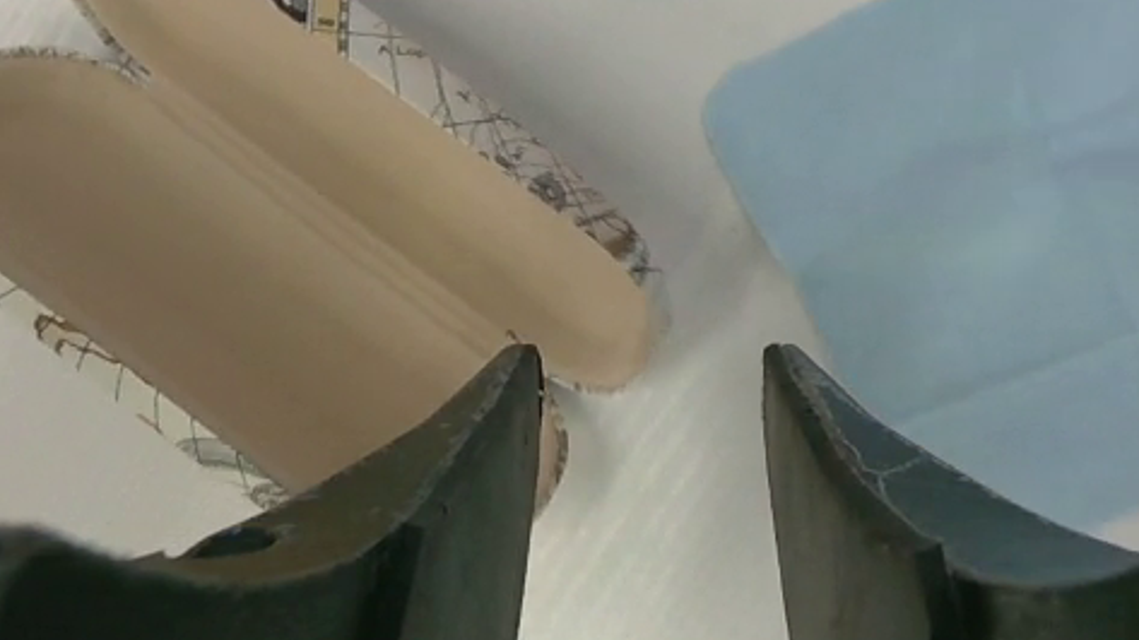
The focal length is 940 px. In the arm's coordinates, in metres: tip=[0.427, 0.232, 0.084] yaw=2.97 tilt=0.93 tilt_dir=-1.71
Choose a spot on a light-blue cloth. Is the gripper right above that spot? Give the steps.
Light-blue cloth: at (1067, 191)
Going straight down, the gripper lands at: (662, 347)
Error right in the image: about 0.093 m
Error up in the image: about 0.034 m
Image right, in the arm's axes = (cos(yaw), sin(yaw)) = (cos(2.97), sin(2.97)) = (-0.985, 0.171)
Image up, in the arm's axes = (-sin(yaw), cos(yaw)) = (-0.171, -0.985)
Move = error right * image right + error up * image up = 0.093 * (-0.985, 0.171) + 0.034 * (-0.171, -0.985) = (-0.097, -0.018) m
Goal = tip + move = (0.427, 0.232) + (-0.097, -0.018) = (0.330, 0.214) m
Length of the move = sqrt((-0.097)^2 + (-0.018)^2) = 0.099 m
Lined up (within 0.02 m)? 0.099 >= 0.02, so no
